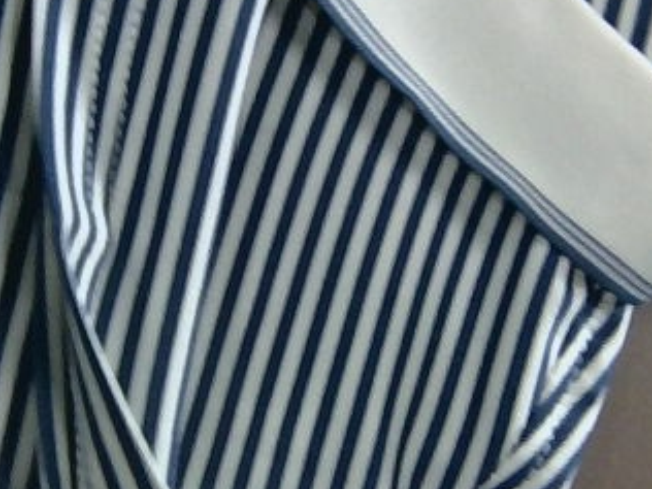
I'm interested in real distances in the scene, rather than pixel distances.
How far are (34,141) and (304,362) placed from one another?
0.068 m

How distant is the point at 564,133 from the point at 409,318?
1.96 inches

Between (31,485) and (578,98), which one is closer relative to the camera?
(31,485)

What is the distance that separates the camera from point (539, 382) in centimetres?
20.0

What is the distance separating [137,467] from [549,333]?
0.288ft

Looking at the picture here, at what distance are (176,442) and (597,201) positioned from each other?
98 millimetres

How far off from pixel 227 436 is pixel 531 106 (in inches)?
3.58

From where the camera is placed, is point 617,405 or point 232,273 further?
point 617,405

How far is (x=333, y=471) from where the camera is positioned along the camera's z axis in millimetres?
192

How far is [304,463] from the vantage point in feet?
0.626

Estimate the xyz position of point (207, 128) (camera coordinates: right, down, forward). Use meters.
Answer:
(-0.023, -0.022, 0.182)

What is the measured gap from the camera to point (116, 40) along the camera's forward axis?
0.180 m

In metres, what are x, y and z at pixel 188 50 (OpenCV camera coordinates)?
(-0.026, -0.037, 0.181)

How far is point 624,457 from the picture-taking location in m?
0.212

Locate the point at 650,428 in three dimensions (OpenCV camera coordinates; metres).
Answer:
(0.070, 0.040, 0.213)

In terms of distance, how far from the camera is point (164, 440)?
0.179 m

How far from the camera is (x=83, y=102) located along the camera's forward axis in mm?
177

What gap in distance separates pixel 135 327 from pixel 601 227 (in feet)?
0.319

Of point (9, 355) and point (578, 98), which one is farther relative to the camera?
point (578, 98)

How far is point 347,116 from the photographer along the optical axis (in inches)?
7.67

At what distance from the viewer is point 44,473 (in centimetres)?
17.4
